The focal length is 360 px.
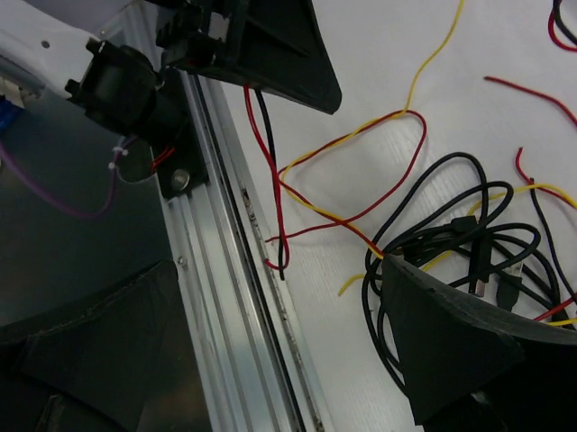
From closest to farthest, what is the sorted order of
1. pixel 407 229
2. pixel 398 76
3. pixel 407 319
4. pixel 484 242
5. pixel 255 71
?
pixel 407 319 < pixel 255 71 < pixel 484 242 < pixel 407 229 < pixel 398 76

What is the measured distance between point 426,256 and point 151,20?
0.56 metres

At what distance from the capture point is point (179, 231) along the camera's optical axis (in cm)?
45.2

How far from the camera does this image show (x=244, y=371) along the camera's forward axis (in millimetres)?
378

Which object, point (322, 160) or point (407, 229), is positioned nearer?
point (407, 229)

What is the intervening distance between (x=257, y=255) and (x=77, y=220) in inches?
12.36

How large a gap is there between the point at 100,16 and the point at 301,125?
0.46 metres

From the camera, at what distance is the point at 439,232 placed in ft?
1.04

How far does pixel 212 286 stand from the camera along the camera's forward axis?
1.368ft

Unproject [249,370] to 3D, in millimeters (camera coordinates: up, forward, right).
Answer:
(-161, 377, -44)

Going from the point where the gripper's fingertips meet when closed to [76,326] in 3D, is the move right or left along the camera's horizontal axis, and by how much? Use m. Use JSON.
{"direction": "left", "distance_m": 0.043}

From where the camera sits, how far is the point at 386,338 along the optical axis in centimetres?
32.7

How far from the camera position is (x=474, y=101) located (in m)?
0.34

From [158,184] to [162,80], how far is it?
0.520 feet

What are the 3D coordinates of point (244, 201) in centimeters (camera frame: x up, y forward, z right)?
(2.1, 42.6, -5.4)

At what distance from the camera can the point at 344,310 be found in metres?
0.35

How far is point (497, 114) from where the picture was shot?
0.33 m

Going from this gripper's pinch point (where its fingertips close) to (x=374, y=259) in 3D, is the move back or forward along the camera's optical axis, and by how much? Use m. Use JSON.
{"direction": "forward", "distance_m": 0.179}

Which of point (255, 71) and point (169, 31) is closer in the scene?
point (169, 31)

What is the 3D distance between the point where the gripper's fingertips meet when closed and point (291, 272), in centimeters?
23.5

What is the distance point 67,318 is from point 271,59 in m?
0.14

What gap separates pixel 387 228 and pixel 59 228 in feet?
1.63

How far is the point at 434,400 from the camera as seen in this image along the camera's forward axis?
0.10 m

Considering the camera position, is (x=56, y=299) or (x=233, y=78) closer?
(x=233, y=78)

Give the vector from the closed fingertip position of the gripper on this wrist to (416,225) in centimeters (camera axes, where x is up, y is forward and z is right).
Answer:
(1.3, 18.2, 12.2)

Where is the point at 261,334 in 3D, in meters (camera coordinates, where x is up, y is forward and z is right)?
(-0.124, 0.379, -0.030)

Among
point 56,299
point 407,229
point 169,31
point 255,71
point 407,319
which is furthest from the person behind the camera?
point 56,299
